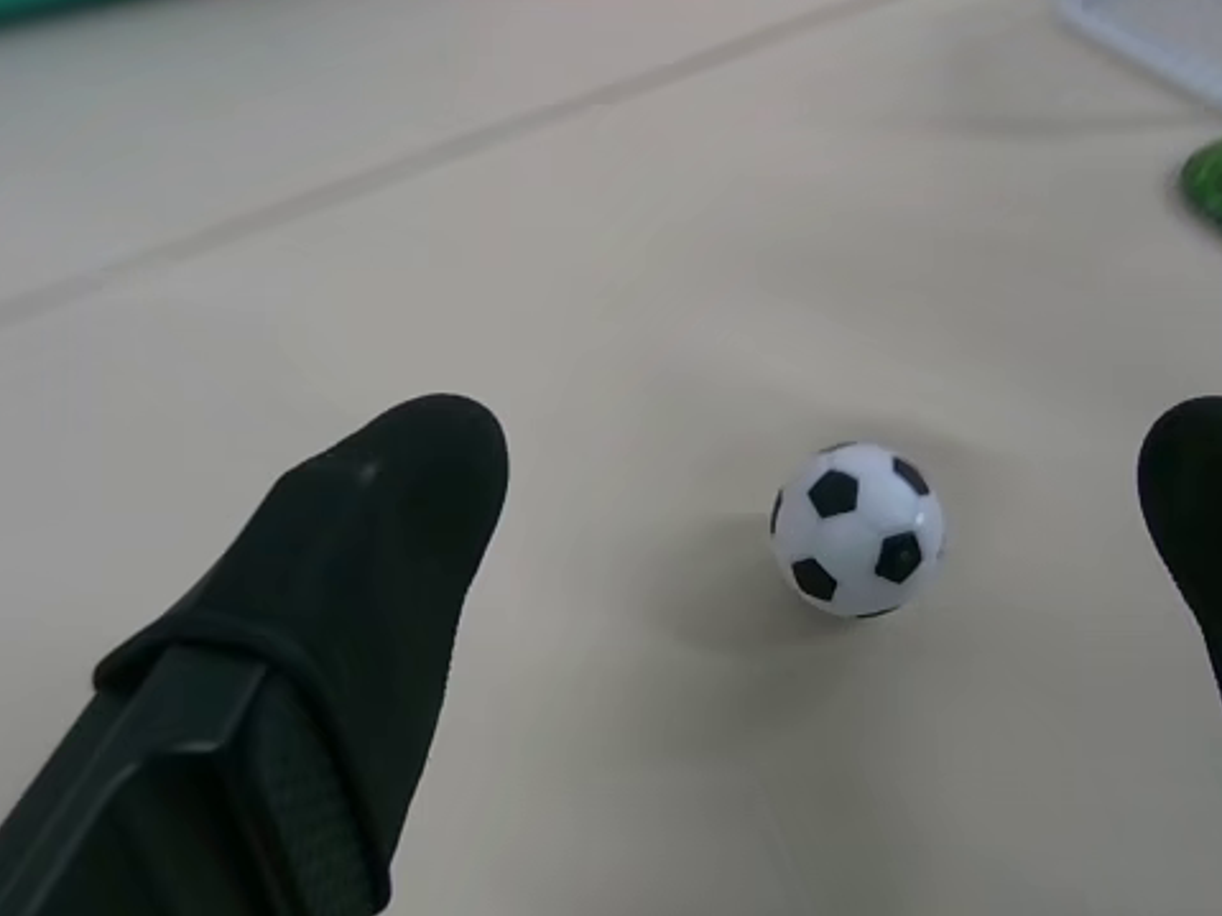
Grasp planning: width of the soccer ball at pixel x=855, y=529? Round it. 2 cm
The soccer ball at pixel x=855, y=529 is how far from the camera? Round it. 13 cm
